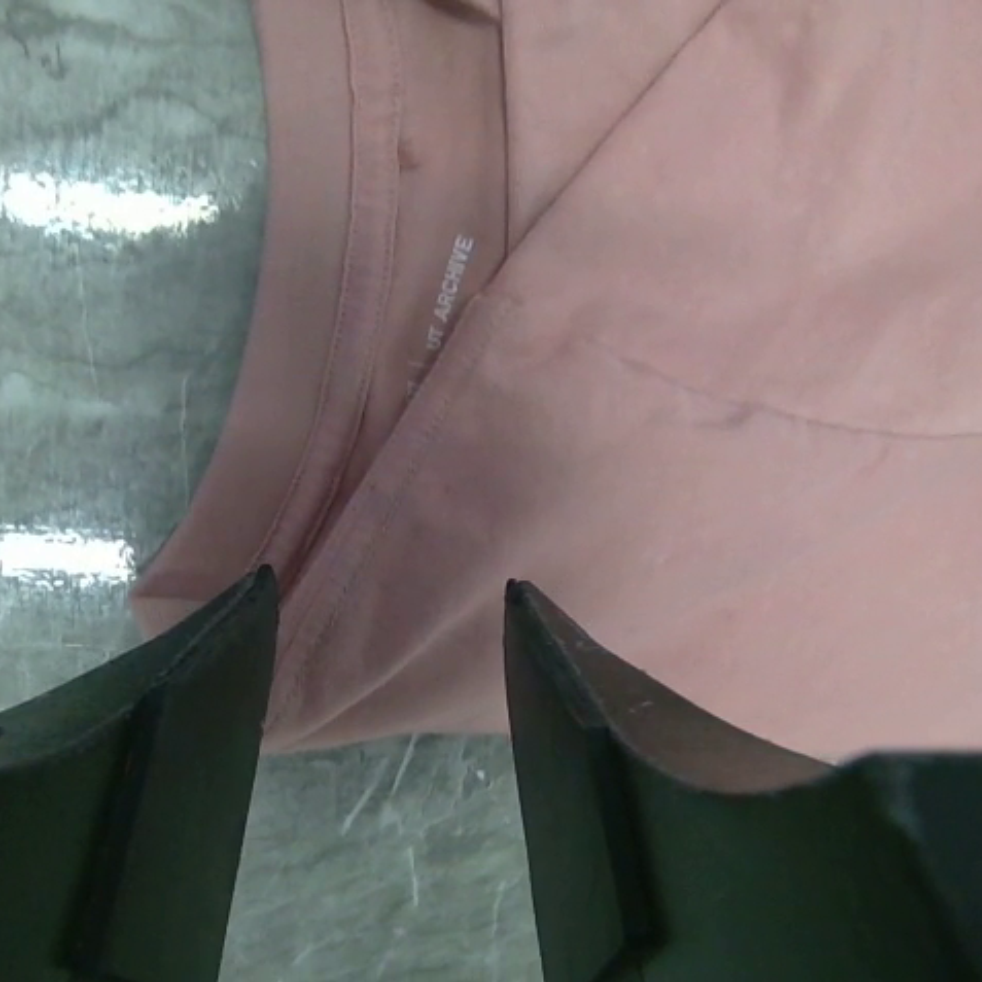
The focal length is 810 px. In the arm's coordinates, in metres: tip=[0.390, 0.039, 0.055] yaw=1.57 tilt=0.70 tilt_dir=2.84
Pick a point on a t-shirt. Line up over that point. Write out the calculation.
T-shirt: at (668, 313)
Going straight down, the gripper lands at: (370, 564)
Gap right in the picture ≈ 0.071 m
Gap up in the picture ≈ 0.051 m
Picture right, in the arm's axes = (cos(yaw), sin(yaw)) = (cos(1.57), sin(1.57)) = (0.001, 1.000)
Picture up, in the arm's axes = (-sin(yaw), cos(yaw)) = (-1.000, 0.001)
Move = gap right × picture right + gap up × picture up = 0.071 × (0.001, 1.000) + 0.051 × (-1.000, 0.001) = (-0.051, 0.071) m
New position = tip + move = (0.390, 0.039) + (-0.051, 0.071) = (0.339, 0.110) m
Distance to move = √((-0.051)² + 0.071²) = 0.087 m
Lined up already (within 0.02 m)? 0.087 ≥ 0.02, so no
